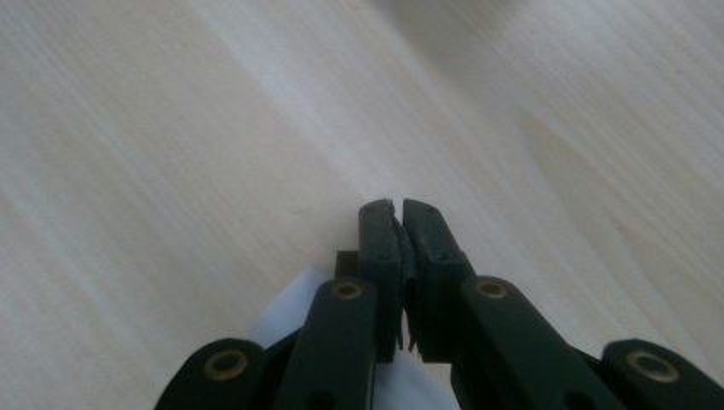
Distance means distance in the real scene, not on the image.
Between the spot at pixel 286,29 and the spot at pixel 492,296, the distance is eleven centimetres.
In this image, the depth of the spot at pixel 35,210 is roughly eleven centimetres.
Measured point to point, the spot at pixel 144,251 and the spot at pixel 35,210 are four centimetres apart.
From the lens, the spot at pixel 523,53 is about fourteen centimetres away.
